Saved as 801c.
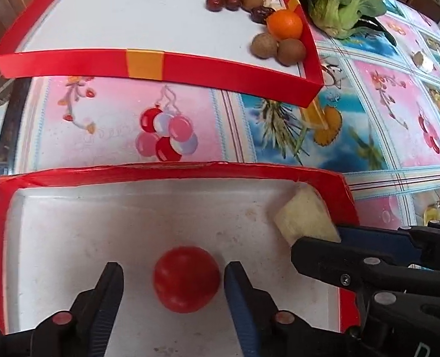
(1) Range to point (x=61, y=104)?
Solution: 15.9 centimetres.
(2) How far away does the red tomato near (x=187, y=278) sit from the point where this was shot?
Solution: 10.6 centimetres.
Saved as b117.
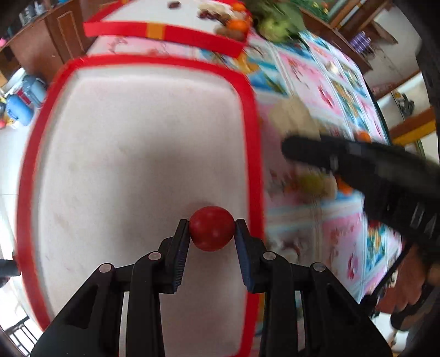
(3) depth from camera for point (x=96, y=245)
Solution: 10.8 centimetres.
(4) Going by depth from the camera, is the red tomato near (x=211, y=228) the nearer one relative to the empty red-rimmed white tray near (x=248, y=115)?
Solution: Yes.
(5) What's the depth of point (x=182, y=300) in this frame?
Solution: 11.7 centimetres.
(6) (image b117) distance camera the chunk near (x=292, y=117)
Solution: 9.1 centimetres.
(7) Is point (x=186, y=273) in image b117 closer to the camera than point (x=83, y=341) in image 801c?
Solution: No.
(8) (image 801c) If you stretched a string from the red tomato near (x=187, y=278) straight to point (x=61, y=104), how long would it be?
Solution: 15.2 centimetres.
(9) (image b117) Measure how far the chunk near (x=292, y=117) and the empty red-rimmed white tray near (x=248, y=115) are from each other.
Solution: 6.6 centimetres.
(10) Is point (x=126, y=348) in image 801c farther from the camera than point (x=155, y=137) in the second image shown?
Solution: No.
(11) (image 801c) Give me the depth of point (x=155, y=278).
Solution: 10.8 centimetres.
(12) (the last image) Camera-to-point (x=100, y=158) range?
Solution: 12.3 centimetres.
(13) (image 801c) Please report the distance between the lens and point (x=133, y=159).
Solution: 15.7 centimetres.
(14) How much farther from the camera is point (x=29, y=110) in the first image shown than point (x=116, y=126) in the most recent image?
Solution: 2.0 centimetres.
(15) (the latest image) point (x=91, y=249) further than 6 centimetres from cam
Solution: Yes.
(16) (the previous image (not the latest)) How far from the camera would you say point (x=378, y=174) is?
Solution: 18.7 centimetres.
